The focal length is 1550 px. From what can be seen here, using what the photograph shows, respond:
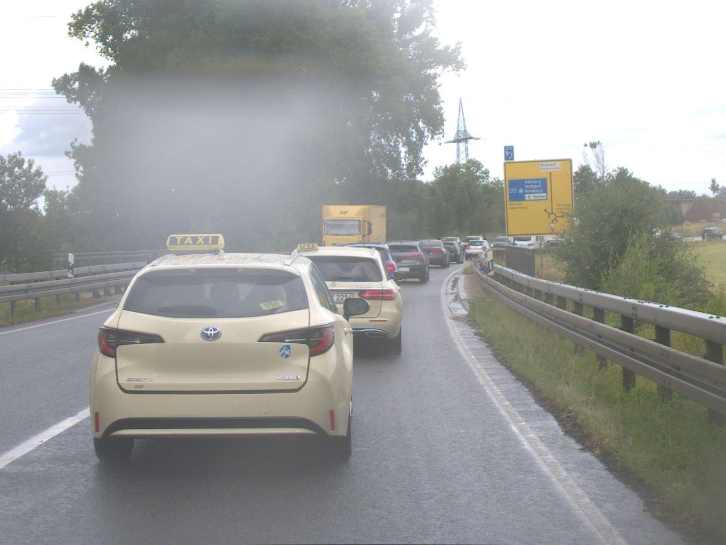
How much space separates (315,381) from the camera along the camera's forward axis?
9.77m

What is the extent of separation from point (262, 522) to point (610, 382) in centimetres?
755

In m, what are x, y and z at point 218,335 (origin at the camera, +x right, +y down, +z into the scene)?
(-0.90, 0.39, 9.69)

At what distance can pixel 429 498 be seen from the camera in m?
9.22

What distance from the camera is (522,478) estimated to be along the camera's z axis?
391 inches

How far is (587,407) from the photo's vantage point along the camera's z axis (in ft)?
44.9

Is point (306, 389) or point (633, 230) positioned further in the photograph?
point (633, 230)

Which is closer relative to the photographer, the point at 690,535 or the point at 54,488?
the point at 690,535

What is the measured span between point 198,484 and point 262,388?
0.75m

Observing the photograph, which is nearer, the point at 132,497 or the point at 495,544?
the point at 495,544

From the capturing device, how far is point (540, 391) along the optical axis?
15930mm

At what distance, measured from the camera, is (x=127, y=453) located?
10.1m

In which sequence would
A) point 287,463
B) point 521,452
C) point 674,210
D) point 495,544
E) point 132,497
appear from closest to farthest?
point 495,544
point 132,497
point 287,463
point 521,452
point 674,210

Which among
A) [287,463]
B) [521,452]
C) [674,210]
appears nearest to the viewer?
[287,463]

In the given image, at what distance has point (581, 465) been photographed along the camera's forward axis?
423 inches

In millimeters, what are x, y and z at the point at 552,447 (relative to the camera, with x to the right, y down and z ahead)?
(1419, 1294, 11625)

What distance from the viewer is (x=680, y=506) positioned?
8.60 m

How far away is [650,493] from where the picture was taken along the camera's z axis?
9.53m

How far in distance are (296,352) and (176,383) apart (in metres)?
0.77

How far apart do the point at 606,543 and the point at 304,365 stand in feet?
8.58

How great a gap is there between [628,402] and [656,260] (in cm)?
1688

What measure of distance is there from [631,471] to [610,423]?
242cm

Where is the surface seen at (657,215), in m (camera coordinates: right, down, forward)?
(6.28, -1.20, 33.12)
